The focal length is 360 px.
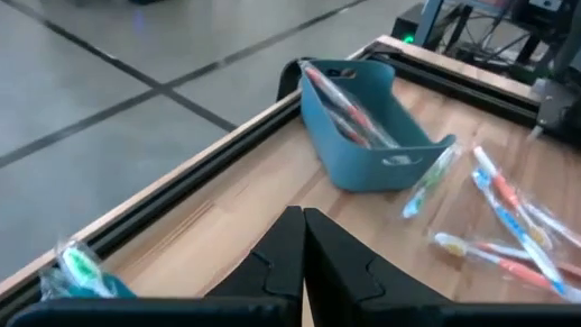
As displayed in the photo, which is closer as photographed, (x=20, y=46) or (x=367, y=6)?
(x=20, y=46)

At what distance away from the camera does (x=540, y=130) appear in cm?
60.6

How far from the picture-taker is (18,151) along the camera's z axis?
1565 millimetres

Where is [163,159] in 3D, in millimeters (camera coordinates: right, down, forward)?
(-603, -21, 1683)

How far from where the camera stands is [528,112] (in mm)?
638

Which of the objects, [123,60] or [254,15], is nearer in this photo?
[123,60]

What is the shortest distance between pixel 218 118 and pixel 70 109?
0.786 meters

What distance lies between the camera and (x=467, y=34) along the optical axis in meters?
2.908

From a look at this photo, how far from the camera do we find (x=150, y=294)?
12.00 inches

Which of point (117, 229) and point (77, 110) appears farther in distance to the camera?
point (77, 110)

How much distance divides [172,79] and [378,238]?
2.157m

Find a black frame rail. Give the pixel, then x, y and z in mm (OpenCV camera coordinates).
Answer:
(185, 180), at (-114, 18, 388)

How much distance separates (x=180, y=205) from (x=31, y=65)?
2.380 m

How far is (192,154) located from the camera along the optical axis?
1.739 metres

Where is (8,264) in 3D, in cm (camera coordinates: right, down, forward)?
(-94.8, 33.9, 115.0)

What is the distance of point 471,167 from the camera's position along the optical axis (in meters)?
0.519

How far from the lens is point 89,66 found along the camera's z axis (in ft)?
7.323

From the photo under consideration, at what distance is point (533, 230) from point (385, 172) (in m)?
0.190
